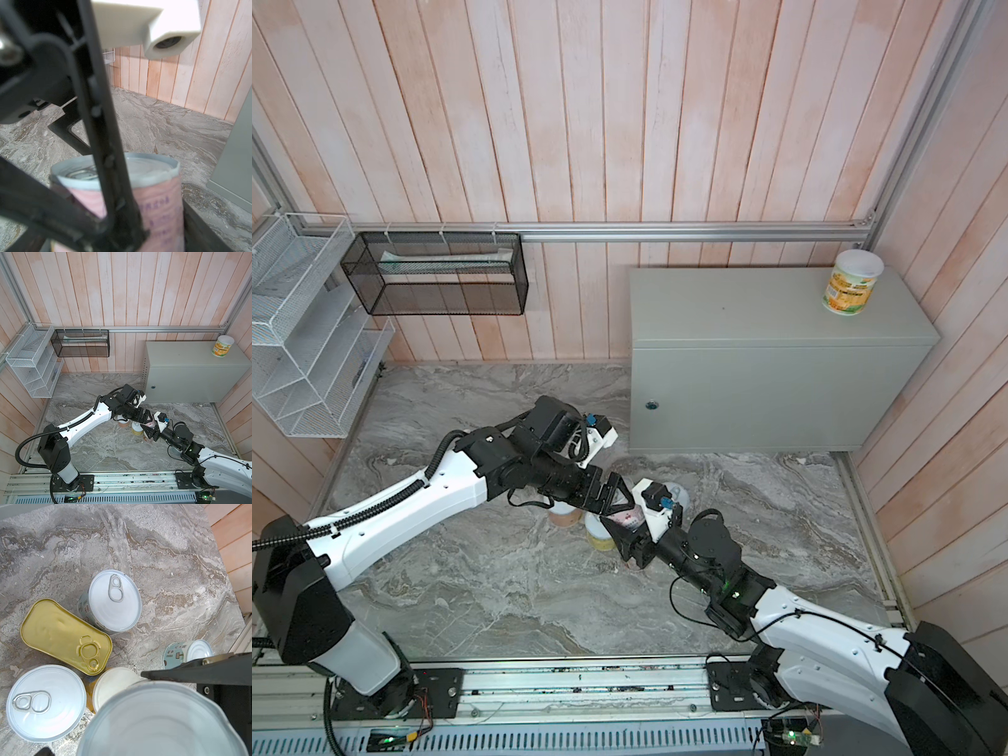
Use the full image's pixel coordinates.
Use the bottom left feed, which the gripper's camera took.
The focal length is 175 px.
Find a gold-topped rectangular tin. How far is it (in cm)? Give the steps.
Pixel: (60, 635)
Edges: (57, 658), (78, 617)
Apparent size = sqrt((78 - 57)^2 + (658 - 617)^2) = 46 px
True size ≈ 5.2 cm
Distance from the camera = focal length * true size / apparent size = 175 * 5.2 / 46 = 19.8 cm
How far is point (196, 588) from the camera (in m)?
0.411
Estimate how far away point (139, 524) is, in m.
0.326
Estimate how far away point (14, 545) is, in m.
0.221
